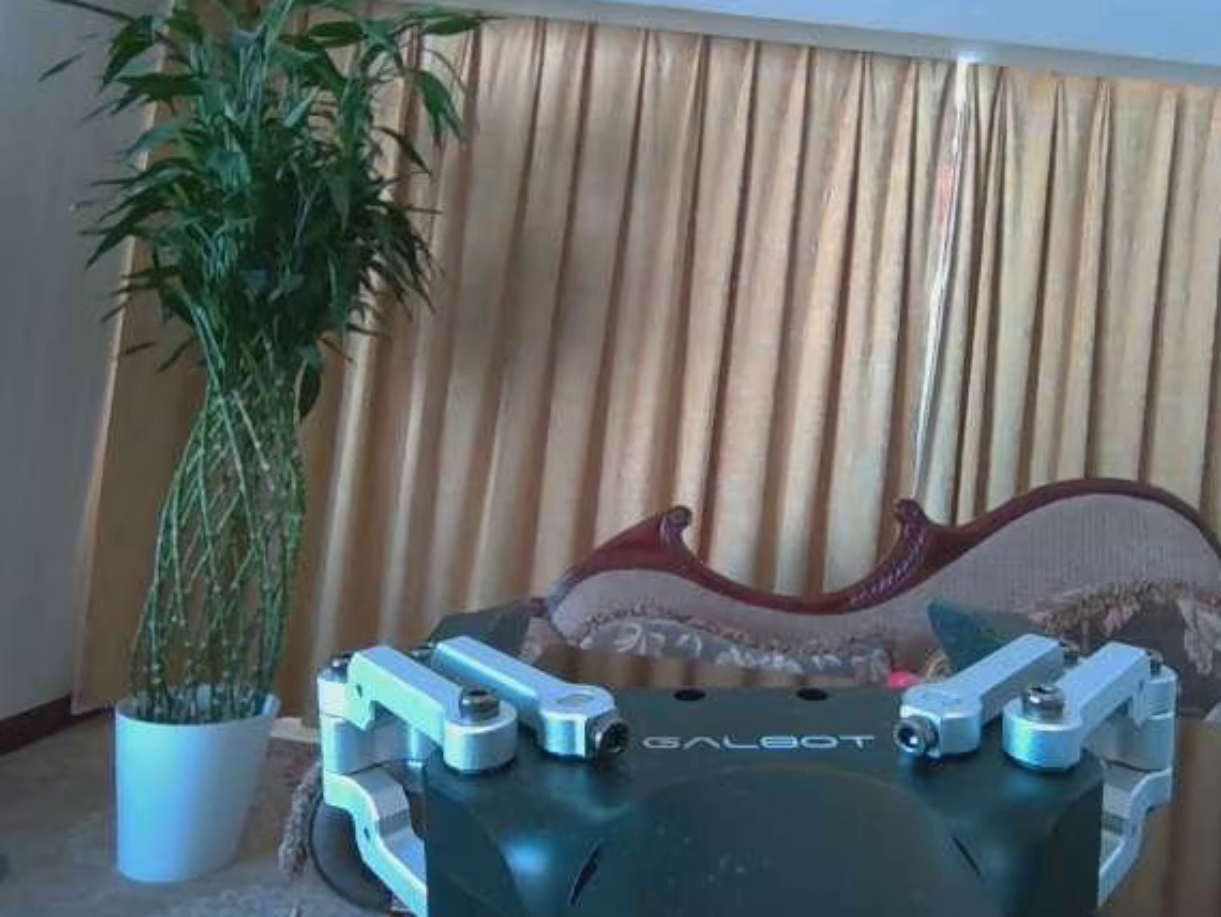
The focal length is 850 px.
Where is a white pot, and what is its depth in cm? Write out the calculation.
Pixel: (183, 774)
Opposite edges: (198, 725), (198, 875)
Size in pixels = 875 - 725 = 150 px
Physical size ≈ 33.7 cm
Depth = focal length · physical size / size in pixels = 850 · 33.7 / 150 = 191.0 cm
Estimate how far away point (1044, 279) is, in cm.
266.3
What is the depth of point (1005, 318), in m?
2.64
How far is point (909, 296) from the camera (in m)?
2.62
